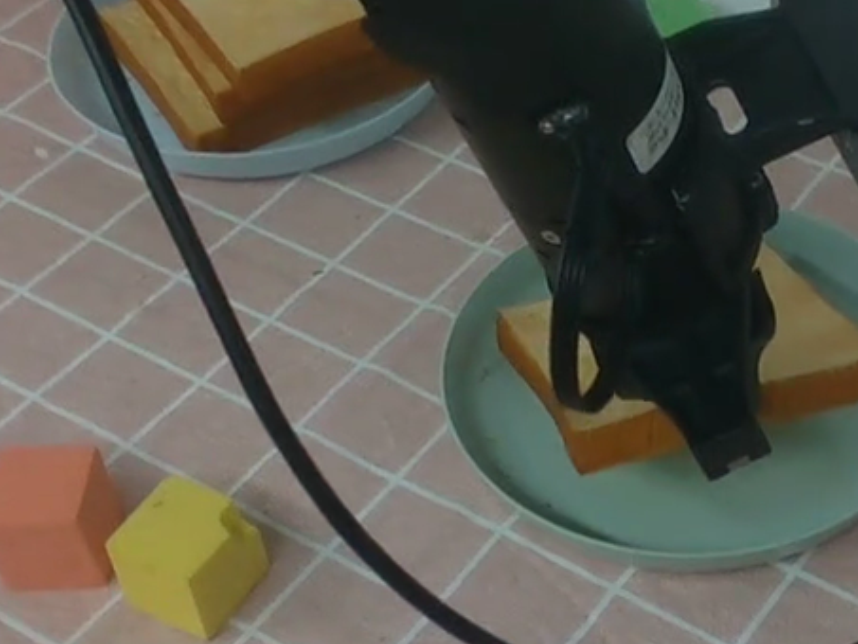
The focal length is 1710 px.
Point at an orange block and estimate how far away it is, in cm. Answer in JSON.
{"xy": [48, 506], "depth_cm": 58.2}
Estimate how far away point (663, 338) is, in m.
0.501
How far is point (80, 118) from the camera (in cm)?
78.4
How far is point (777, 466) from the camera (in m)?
0.623
